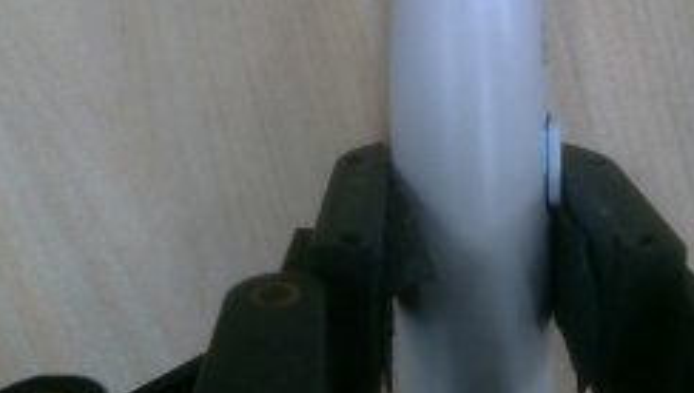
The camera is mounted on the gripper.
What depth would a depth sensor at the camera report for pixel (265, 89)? 12.3 cm
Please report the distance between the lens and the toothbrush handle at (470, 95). 8.5 cm
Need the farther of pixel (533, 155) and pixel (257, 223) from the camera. Pixel (257, 223)
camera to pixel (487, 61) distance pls 8.4 cm
